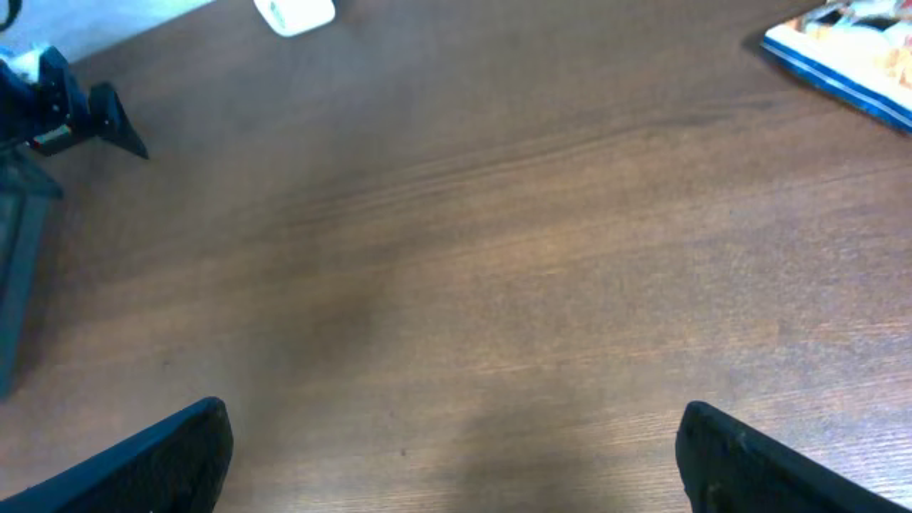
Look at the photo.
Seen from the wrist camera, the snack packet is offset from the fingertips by 0.289m to the right.
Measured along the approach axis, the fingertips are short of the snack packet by 0.305m.
